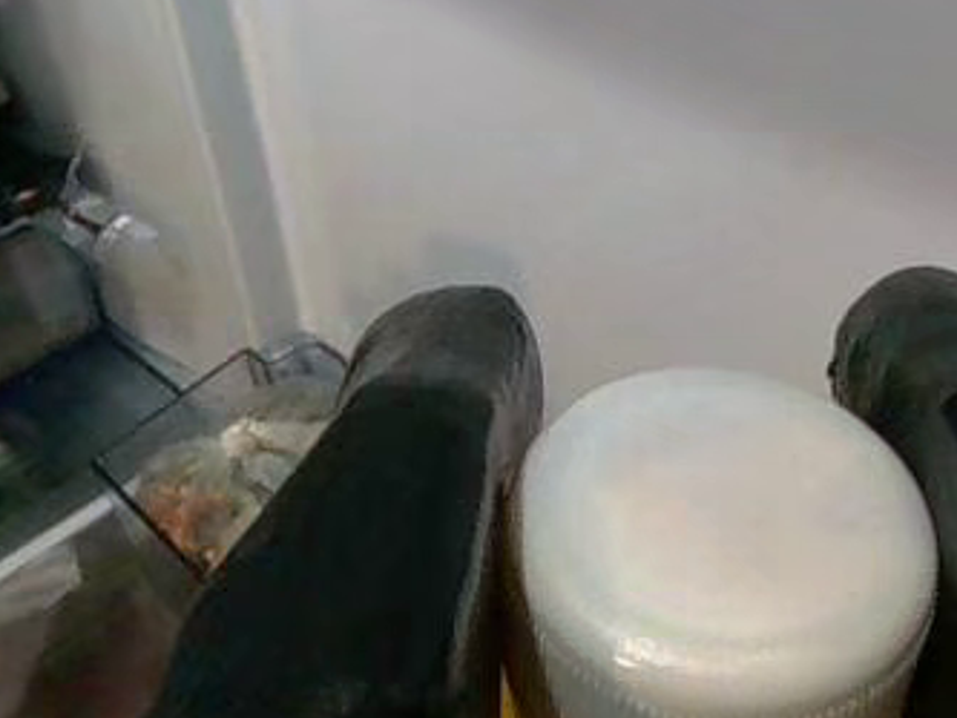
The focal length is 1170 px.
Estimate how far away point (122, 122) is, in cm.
60.1
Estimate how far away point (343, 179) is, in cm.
47.8
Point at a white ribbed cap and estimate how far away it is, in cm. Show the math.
Position in the image: (725, 544)
Edge pixels: (524, 607), (929, 607)
Span in pixels = 929 - 524 = 405 px
Real span ≈ 2.4 cm
Depth = focal length * real span / span in pixels = 1170 * 2.4 / 405 = 6.9 cm
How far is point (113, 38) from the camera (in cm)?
56.4
